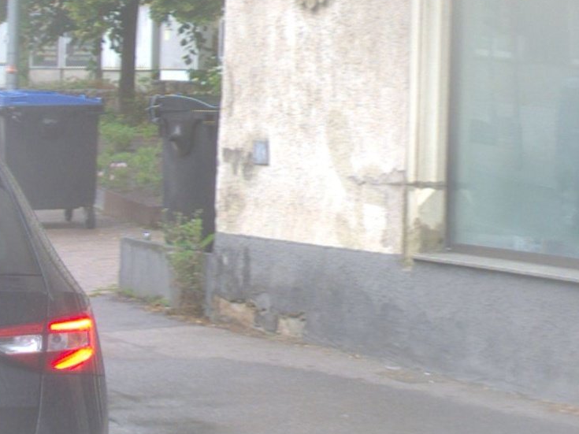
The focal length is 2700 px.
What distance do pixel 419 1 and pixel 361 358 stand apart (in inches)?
78.6

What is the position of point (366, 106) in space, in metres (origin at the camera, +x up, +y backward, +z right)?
(0.61, -15.19, 0.43)

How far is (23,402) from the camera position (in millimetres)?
6664

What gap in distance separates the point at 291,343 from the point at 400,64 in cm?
188

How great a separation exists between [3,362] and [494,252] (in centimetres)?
753

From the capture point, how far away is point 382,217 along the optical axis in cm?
1503

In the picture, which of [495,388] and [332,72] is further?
[332,72]

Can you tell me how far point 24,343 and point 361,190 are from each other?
8.60 meters

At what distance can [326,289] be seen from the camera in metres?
15.6

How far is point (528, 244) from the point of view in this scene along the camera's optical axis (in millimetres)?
14429

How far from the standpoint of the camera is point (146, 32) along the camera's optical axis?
3673 cm

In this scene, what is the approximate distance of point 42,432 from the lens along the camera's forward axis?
6707 millimetres

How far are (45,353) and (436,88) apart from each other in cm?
785

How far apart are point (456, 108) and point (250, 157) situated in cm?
279

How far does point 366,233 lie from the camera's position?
49.9ft

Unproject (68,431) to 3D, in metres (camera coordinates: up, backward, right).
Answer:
(-0.54, -6.83, -0.56)

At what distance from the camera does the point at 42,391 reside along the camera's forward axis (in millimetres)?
6706

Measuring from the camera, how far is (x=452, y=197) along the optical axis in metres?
14.4

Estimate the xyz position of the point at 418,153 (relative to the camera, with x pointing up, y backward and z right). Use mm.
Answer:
(340, -14582, 696)
